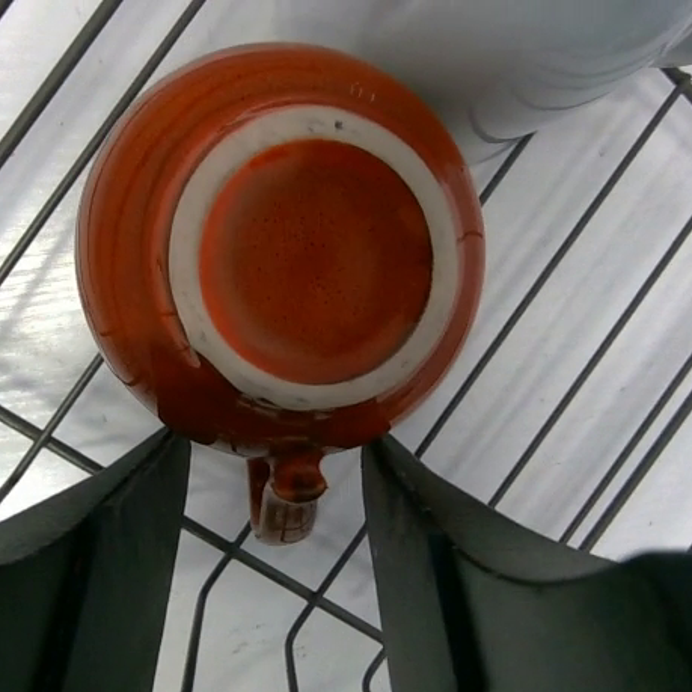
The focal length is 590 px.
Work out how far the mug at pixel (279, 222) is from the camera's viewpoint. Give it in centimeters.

Approx. 9.5 cm.

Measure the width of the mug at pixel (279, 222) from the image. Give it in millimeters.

Approx. 73 mm.

